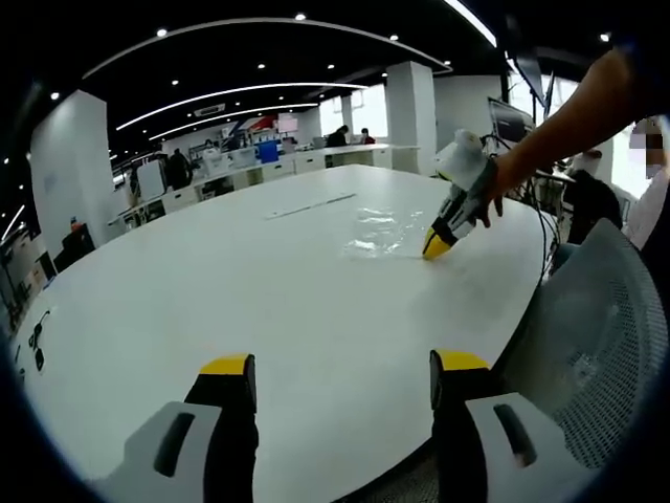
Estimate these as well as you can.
What is the distance between the camera and the bag at (379, 228) in m? No need to be exact.
=> 0.48
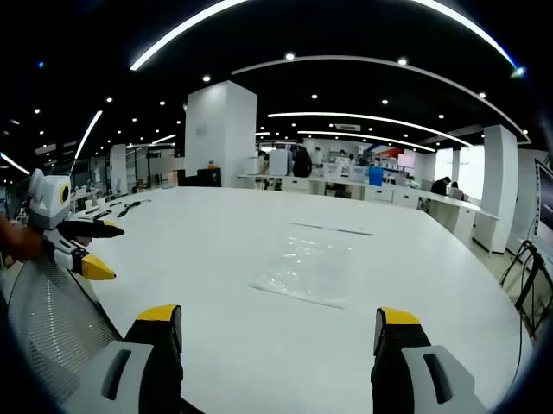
What is the distance between the camera and point (128, 154) in m? No need to be exact.
=> 4.37
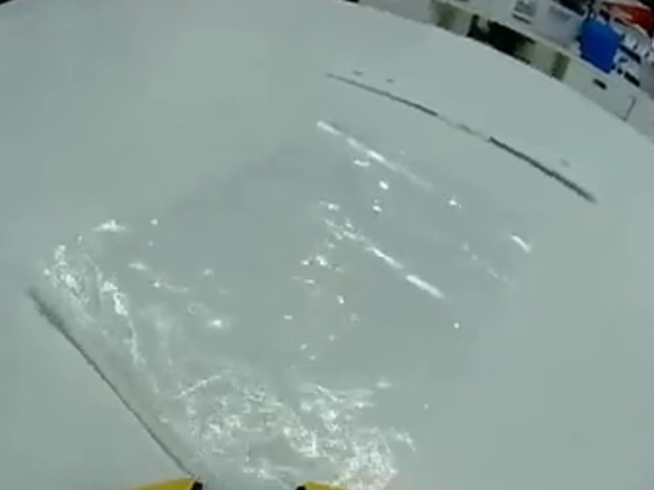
What is the distance between the camera and the zip bag at (274, 305) in m? No need to be exact.
=> 0.18
